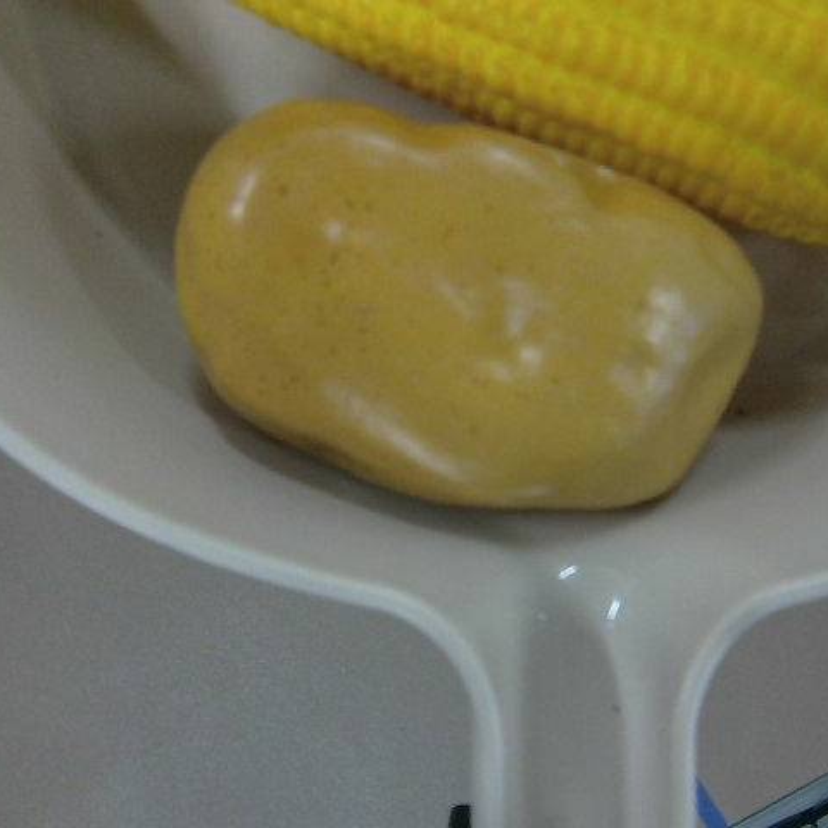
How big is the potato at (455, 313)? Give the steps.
Real size ≈ 8.4 cm
Edge pixels: (180, 221), (725, 403)
Apparent size = √((725 − 180)² + (403 − 221)²) = 575 px
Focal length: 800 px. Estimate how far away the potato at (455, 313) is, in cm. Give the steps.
Depth = focal length × real size ÷ apparent size = 800 × 8.4 ÷ 575 = 11.7 cm
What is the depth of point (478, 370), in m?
0.109
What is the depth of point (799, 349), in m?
0.146
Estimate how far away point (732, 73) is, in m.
0.113
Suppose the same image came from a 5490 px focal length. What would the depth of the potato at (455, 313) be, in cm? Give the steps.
Depth = focal length × real size ÷ apparent size = 5490 × 8.4 ÷ 575 = 80.2 cm
